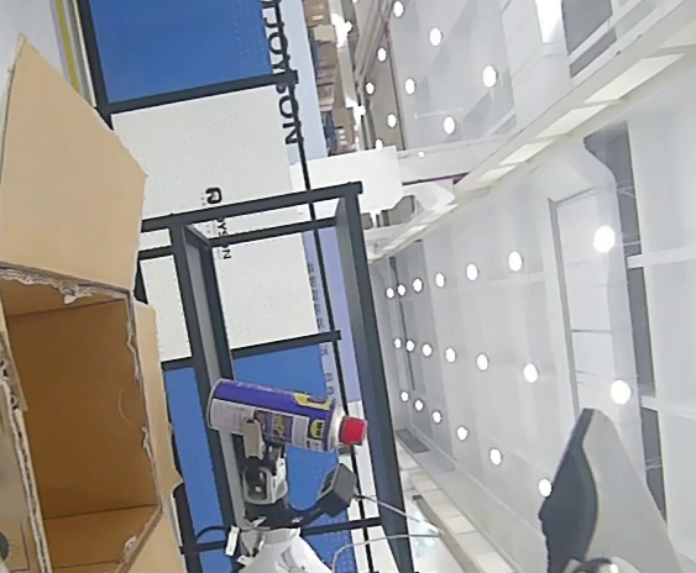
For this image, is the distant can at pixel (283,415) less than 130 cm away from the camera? yes
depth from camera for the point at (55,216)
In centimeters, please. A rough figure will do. 38
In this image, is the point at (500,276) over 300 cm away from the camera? yes
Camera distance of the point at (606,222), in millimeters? 5501
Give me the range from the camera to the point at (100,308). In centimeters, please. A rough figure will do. 60
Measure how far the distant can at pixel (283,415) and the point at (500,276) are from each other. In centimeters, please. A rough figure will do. 604
